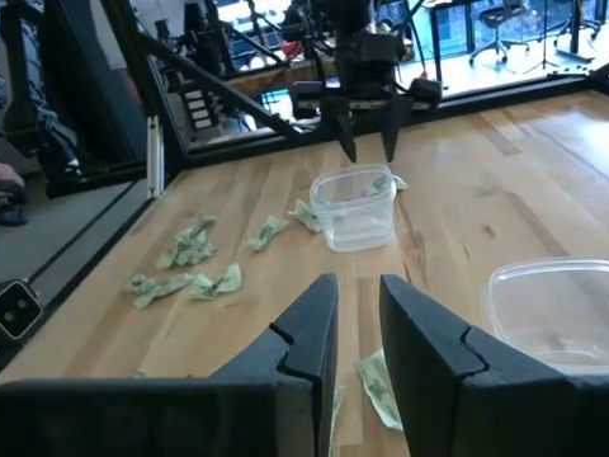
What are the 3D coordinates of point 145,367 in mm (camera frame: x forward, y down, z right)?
(337, 111, -127)

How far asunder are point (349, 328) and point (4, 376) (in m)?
0.30

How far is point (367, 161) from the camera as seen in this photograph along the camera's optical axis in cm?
60.9

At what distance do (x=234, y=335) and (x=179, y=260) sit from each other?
0.16 meters

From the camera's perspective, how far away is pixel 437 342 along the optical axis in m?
0.07

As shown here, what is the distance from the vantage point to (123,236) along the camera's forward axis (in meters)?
0.58

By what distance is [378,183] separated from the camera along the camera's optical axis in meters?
0.42

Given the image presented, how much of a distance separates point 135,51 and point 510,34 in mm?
4101

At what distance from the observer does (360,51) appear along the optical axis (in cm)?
46.0

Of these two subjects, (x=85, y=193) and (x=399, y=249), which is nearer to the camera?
(x=399, y=249)

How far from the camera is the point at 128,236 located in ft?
1.88

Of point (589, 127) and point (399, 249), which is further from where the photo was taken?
point (589, 127)

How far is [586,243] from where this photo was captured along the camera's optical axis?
33.1cm

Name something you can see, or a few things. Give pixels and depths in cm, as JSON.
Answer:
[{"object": "packet", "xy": [376, 380], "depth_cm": 26.3}]

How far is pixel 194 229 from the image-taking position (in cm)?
52.5

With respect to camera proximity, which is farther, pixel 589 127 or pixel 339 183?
pixel 589 127

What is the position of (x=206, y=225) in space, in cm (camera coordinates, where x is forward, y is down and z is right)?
(54.5, -0.4, -12.7)

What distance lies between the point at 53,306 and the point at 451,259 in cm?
41.1
